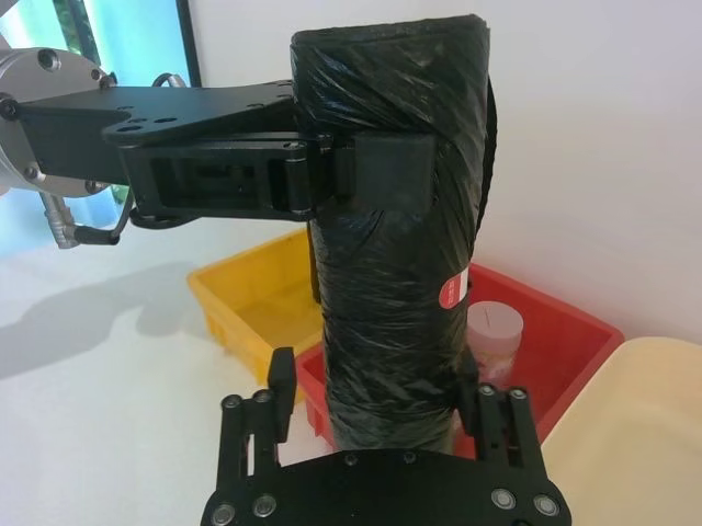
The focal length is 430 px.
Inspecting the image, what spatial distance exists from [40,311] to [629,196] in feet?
2.114

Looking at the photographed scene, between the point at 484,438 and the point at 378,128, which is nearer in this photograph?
the point at 378,128

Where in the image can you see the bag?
(395, 275)

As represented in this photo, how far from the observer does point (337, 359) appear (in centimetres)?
14.7

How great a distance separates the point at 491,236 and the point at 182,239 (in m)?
0.443

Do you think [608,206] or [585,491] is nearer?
[585,491]

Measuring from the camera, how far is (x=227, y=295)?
1.635 feet

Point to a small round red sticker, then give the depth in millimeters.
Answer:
[450, 294], 130 millimeters

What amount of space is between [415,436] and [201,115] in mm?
123

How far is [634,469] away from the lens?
0.340 metres

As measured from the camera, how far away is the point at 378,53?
0.095 meters

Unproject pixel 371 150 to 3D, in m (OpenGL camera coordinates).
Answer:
(0.004, 0.027, -0.103)

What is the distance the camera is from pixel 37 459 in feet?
1.196

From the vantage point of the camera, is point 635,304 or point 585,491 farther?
point 635,304

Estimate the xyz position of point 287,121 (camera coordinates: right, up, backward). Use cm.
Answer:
(-2.0, 4.3, -13.1)

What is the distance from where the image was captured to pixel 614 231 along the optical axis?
1.321 ft

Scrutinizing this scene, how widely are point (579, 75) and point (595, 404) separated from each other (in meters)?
0.283

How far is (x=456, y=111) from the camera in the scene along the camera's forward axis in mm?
103

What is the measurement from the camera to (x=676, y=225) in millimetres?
362
